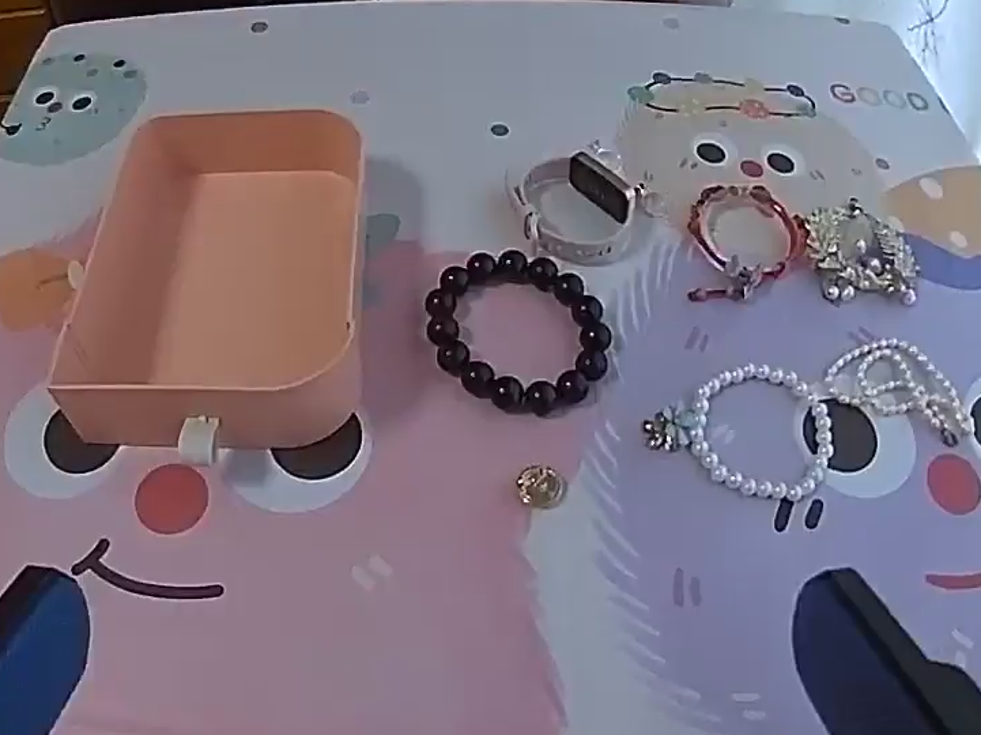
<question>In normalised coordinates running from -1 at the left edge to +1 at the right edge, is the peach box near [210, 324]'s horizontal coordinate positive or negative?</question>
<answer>Negative.</answer>
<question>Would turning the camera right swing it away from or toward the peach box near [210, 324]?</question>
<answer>Away from.</answer>
